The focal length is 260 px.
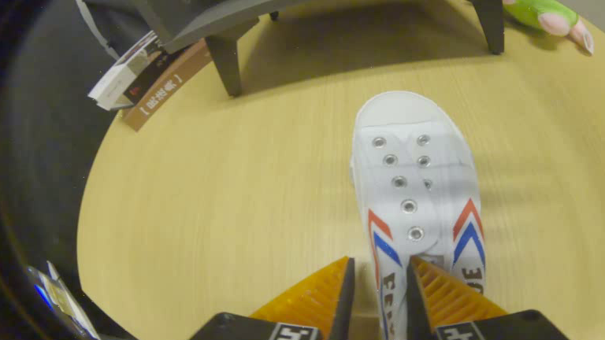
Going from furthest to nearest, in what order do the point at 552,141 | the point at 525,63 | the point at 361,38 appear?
the point at 361,38 > the point at 525,63 > the point at 552,141

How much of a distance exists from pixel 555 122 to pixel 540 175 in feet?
0.28

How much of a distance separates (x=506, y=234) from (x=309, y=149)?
18.0 centimetres

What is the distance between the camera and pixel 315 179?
0.697ft

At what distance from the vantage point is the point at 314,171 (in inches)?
8.51

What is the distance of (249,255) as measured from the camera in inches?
7.59

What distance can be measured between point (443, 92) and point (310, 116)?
5.44 inches

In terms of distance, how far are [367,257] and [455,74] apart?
0.24 metres

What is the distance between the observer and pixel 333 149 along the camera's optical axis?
0.22 metres

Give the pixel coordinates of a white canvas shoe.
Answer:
(419, 189)

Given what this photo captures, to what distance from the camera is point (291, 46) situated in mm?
358

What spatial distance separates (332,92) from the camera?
26.8 centimetres

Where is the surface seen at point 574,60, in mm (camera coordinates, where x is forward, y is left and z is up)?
(177, -376, 193)

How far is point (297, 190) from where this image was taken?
212 millimetres

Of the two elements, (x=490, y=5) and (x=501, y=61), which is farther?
(x=501, y=61)

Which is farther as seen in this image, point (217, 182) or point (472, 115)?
point (217, 182)

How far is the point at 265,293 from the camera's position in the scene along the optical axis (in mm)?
170

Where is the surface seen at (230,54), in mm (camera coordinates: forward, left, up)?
(277, 96, 155)
